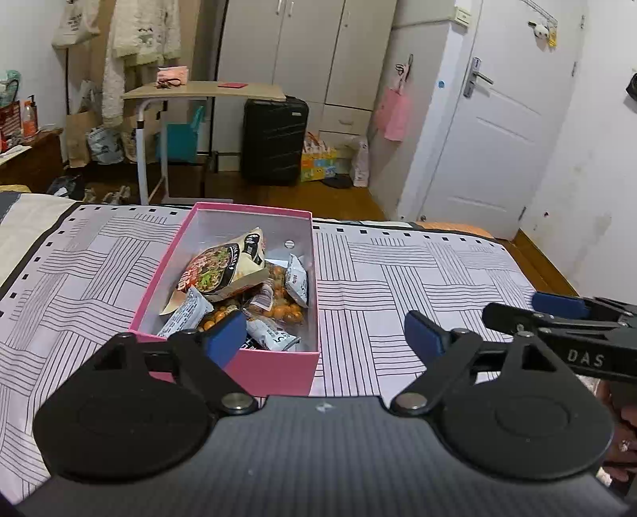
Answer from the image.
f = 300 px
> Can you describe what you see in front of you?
An open pink box of packaged snacks sits on a bed with a black-and-white patterned cover, with a desk, a black suitcase, wardrobes and a white door behind it.
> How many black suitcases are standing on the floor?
One
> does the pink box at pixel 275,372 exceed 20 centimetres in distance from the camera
Yes.
